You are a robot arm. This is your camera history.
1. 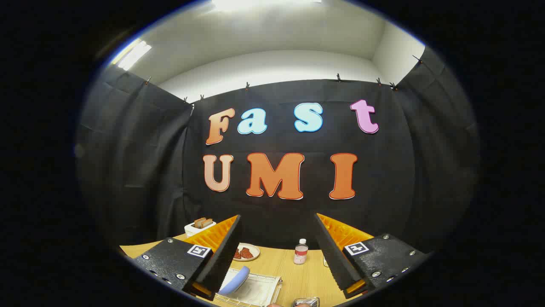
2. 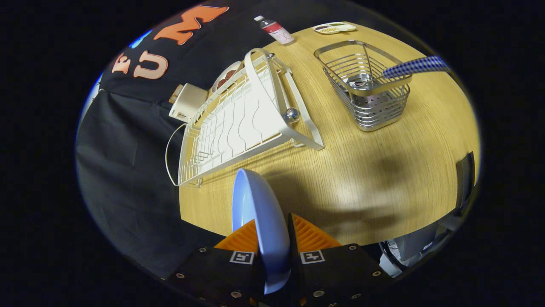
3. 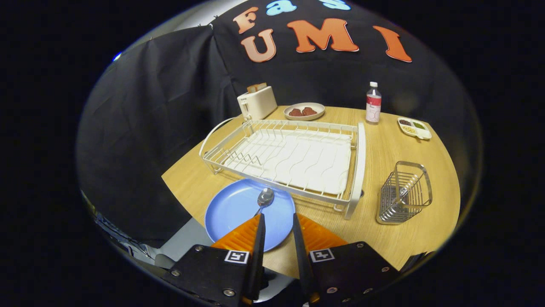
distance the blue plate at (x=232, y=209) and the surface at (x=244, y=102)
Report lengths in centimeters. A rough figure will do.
They're about 53 centimeters apart.
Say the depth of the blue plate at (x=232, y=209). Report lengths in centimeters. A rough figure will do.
27 centimeters from the camera.
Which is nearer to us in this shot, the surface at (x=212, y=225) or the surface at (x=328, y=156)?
I'd say the surface at (x=212, y=225).
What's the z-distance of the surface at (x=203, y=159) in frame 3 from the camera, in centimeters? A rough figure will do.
It's about 36 centimeters away.
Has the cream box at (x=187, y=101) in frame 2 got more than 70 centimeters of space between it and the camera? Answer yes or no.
No.
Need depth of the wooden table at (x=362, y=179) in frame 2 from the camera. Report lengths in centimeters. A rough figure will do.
It's roughly 15 centimeters from the lens.
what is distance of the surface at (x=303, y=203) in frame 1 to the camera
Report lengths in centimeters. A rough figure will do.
I'd say 71 centimeters.
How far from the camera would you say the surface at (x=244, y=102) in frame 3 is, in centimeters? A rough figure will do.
I'd say 58 centimeters.
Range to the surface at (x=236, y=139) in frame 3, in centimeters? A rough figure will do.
Roughly 54 centimeters.
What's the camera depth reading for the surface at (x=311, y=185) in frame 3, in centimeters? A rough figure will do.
29 centimeters or so.
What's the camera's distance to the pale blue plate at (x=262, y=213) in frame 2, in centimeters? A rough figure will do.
Somewhere near 10 centimeters.
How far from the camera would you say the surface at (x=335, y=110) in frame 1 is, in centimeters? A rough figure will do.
The surface at (x=335, y=110) in frame 1 sits about 76 centimeters away.
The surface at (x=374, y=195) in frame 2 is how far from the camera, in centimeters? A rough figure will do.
I'd say 13 centimeters.
